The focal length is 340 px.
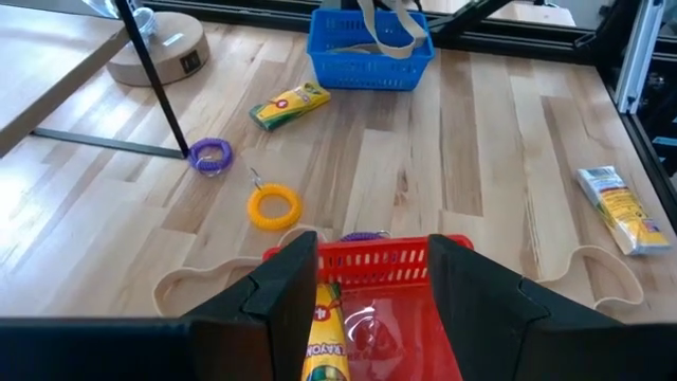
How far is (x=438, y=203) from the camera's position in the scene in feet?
1.128

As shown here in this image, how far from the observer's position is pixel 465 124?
41.8 cm

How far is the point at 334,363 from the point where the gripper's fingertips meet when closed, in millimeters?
138

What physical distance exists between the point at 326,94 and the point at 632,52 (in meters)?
0.395

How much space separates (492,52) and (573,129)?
176 millimetres

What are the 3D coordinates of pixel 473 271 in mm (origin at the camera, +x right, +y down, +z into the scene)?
(30, 18, 78)

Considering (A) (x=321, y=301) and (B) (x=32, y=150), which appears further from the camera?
(B) (x=32, y=150)

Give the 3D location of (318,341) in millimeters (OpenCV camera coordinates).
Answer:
(-14, 98, 226)

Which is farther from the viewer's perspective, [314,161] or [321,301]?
[314,161]

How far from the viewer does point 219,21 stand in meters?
0.558

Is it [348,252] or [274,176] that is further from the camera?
[274,176]

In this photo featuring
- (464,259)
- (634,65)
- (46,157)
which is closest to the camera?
(464,259)

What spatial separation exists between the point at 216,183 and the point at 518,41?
18.66 inches

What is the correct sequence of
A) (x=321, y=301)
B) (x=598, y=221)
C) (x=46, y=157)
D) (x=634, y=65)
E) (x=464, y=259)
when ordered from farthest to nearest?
(x=634, y=65), (x=46, y=157), (x=598, y=221), (x=321, y=301), (x=464, y=259)

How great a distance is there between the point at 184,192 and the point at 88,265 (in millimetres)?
102

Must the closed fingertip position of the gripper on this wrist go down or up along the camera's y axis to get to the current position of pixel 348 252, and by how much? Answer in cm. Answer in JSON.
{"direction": "down", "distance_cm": 2.5}

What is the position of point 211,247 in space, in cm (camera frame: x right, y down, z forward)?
(-11.8, 4.9, 31.0)

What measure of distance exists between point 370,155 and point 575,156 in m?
0.235

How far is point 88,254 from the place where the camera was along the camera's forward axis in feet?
0.992

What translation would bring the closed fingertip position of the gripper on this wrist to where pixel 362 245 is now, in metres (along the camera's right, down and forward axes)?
(0.006, 0.019, 0.141)

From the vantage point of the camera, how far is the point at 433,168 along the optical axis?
0.372 metres

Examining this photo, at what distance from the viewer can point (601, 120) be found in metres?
0.427

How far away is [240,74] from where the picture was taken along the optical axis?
472 mm

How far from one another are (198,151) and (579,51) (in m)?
0.539

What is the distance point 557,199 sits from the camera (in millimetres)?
349

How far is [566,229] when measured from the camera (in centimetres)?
32.7

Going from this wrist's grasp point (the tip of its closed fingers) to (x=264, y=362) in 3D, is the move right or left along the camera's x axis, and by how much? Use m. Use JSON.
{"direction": "left", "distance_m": 0.023}
